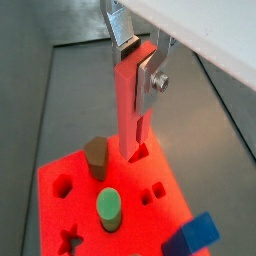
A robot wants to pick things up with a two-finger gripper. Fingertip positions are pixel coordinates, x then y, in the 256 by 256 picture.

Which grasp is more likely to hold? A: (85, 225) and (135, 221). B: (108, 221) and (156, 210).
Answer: A

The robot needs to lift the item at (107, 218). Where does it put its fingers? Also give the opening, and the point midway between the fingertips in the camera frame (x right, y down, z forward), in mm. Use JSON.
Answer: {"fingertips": [[92, 220], [127, 205]], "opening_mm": 55, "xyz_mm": [-22, 94, 235]}

